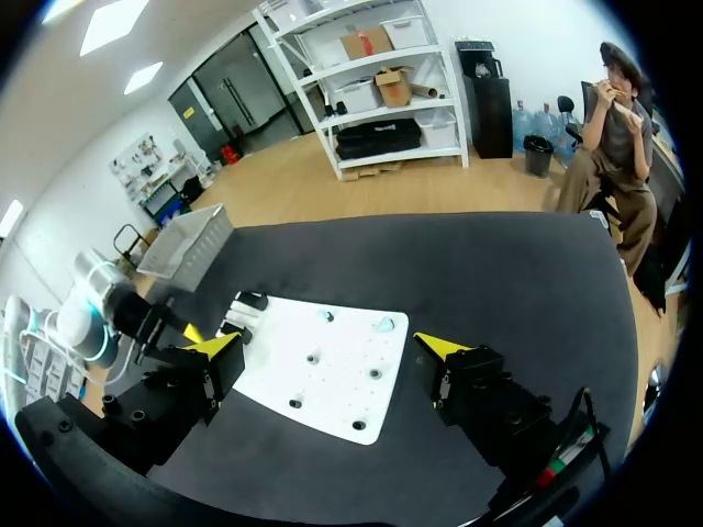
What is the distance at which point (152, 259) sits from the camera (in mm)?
601

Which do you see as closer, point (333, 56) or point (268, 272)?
point (268, 272)

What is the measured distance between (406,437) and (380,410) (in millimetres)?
43

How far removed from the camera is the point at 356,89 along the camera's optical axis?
4.434ft

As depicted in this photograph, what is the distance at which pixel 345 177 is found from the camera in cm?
206.3

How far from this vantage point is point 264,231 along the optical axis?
52.3cm

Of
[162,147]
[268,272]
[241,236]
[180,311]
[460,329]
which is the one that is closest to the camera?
[460,329]

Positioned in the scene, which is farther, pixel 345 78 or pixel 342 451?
pixel 345 78

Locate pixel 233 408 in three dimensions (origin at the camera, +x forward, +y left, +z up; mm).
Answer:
(254, 146, -217)

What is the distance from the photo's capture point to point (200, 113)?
3.348 meters

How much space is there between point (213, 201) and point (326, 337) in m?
3.592

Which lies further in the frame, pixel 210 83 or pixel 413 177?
pixel 210 83

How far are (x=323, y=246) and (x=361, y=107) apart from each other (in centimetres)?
155.1

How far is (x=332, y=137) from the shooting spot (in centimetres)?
190.7

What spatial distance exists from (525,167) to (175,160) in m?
5.374

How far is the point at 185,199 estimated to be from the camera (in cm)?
332.3

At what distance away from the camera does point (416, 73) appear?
4.569ft

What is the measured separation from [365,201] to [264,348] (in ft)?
5.248

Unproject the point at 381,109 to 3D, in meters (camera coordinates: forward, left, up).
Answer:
(1.423, -0.329, 1.068)

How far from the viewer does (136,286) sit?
252.6 centimetres

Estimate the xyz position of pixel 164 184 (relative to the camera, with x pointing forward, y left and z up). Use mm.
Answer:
(3339, 3226, 1341)

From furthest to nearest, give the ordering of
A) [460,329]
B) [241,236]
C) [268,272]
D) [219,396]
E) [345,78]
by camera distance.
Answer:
[345,78]
[241,236]
[268,272]
[460,329]
[219,396]

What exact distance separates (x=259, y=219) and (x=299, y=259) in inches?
77.03
